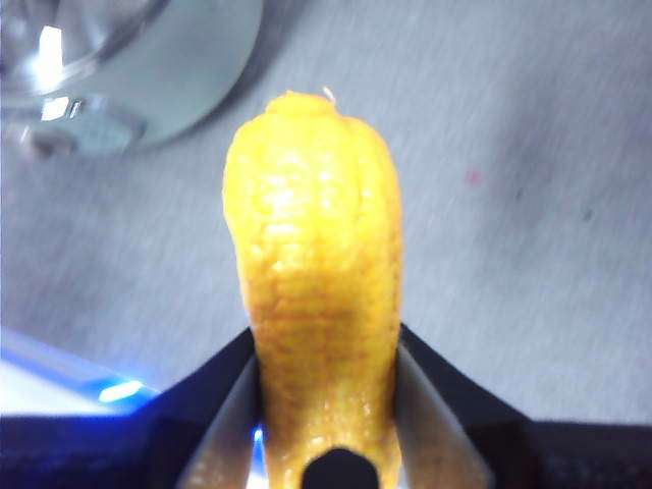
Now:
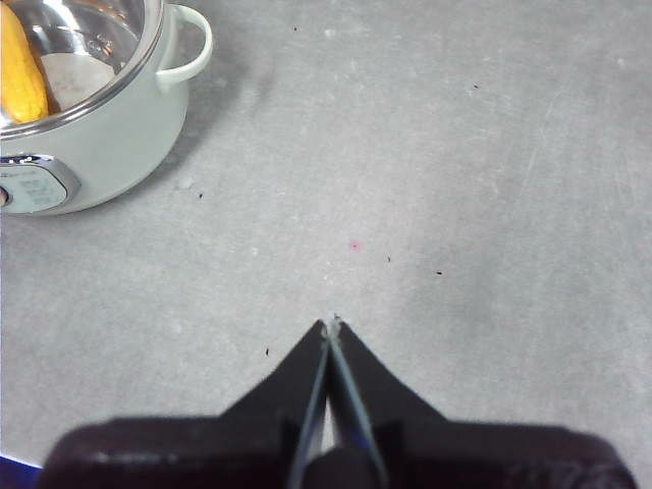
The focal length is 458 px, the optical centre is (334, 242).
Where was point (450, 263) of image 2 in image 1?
[606, 201]
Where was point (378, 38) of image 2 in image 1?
out of view
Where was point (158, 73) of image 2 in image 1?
out of view
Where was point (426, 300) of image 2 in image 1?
[564, 249]
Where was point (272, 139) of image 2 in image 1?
[373, 31]
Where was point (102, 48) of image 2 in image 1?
out of view
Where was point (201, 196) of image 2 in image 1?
hidden
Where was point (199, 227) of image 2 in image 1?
hidden
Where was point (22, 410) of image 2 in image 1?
[128, 342]
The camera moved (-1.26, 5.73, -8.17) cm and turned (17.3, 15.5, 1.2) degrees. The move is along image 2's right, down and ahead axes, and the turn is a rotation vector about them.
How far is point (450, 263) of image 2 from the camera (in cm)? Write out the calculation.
Same point in image 1: (606, 201)
Lens distortion: small
With the camera's turn undone = (606, 201) rotated by (-17.3, -15.5, -1.2) degrees = (461, 335)
Parallax in y = 335 - 263 = 72 px
Pixels from centre = 335 - 242 = 93 px
Depth = (focal length * move down - pixels from centre * move ahead) / parallax = (458 * 5.73 - 93 * (-8.17)) / 72 = (2624.34 - (-759.81)) / 72 = 3384.15 / 72 = 47.0 cm
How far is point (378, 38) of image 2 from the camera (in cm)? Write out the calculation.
Same point in image 1: out of view, so can't triangulate
Depth: about 56.3 cm
